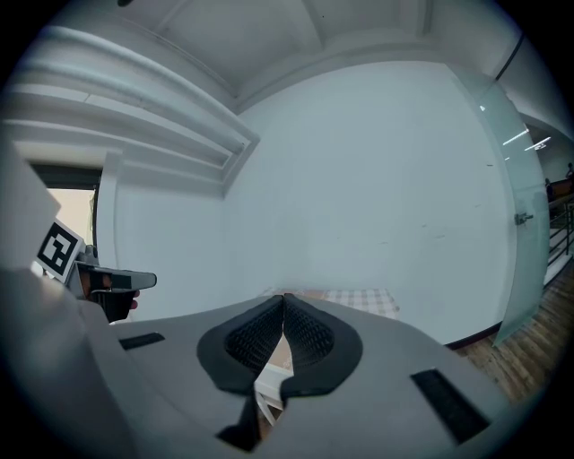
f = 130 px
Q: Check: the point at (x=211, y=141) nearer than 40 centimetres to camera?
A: No
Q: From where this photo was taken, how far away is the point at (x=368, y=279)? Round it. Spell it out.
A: Seventy-four centimetres
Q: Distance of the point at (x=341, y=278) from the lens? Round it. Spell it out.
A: Eighty-one centimetres
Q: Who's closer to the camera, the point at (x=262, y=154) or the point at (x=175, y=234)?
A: The point at (x=175, y=234)
